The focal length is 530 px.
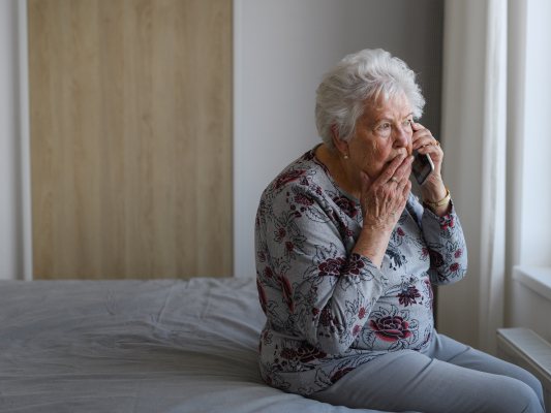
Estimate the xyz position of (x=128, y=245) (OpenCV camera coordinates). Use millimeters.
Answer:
(-882, 233, 3173)

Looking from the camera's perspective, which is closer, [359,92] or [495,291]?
[359,92]

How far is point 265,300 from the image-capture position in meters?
1.28

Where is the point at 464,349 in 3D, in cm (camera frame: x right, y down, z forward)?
(50, 38, 141)

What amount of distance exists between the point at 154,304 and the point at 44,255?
163cm

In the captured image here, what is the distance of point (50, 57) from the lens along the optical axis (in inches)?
119

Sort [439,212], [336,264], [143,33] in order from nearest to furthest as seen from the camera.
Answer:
[336,264], [439,212], [143,33]

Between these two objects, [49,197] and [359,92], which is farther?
[49,197]

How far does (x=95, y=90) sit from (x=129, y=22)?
44cm

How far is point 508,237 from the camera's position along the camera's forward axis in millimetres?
2098

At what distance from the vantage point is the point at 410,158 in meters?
1.26

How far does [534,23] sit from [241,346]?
1574 millimetres

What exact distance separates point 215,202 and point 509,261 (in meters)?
1.67

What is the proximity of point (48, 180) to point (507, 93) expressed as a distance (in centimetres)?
248

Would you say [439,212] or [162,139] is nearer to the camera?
[439,212]

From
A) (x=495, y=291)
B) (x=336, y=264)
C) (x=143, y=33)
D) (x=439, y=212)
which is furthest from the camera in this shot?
(x=143, y=33)

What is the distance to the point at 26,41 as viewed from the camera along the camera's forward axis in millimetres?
3011

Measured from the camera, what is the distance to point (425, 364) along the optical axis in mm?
1156

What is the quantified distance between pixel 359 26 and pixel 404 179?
7.16 ft

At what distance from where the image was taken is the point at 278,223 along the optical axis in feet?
3.87

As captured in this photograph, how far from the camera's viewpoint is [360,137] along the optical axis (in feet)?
4.09

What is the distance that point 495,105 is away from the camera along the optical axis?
2044 mm

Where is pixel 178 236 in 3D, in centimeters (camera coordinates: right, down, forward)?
(-58, 18, 317)
